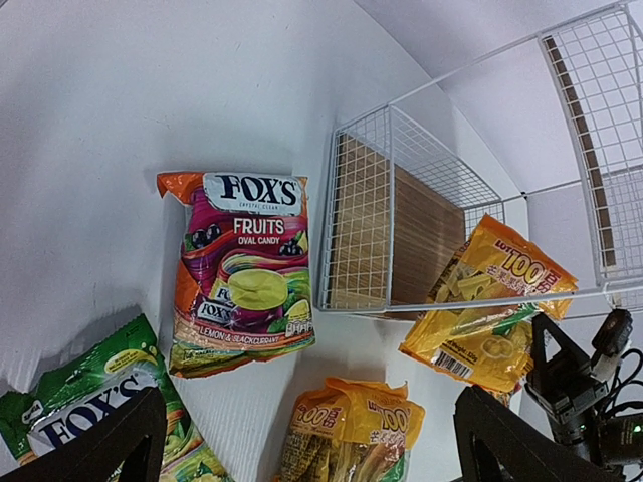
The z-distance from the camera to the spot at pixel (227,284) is 23 centimeters.
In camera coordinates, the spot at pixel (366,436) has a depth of 24 centimeters.
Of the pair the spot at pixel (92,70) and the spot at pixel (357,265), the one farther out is the spot at pixel (357,265).
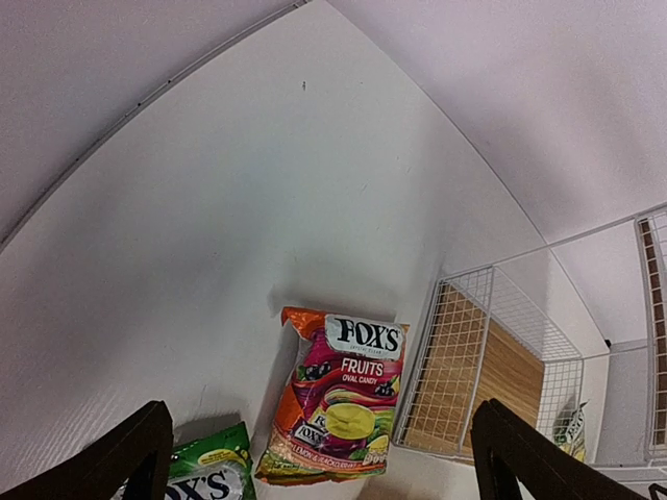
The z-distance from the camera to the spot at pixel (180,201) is 27 centimeters.
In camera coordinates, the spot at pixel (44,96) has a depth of 17 centimeters.
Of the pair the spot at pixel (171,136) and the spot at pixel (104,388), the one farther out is the spot at pixel (171,136).
